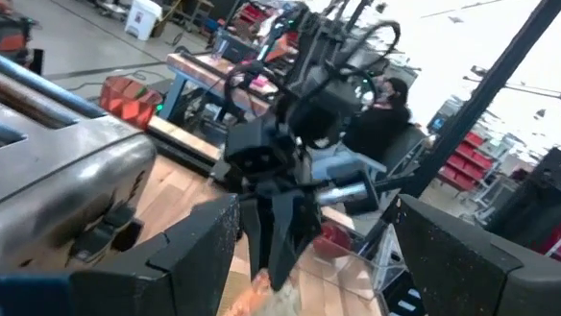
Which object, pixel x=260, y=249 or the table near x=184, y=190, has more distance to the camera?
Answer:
table near x=184, y=190
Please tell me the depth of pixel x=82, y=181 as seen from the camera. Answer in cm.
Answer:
24.5
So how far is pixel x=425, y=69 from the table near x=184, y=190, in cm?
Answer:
462.8
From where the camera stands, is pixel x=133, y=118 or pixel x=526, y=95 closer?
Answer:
pixel x=133, y=118
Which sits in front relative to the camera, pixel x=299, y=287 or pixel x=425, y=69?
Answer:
pixel x=299, y=287
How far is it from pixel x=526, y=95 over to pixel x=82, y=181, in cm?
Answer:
555.3
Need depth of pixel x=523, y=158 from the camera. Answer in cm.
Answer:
439.6
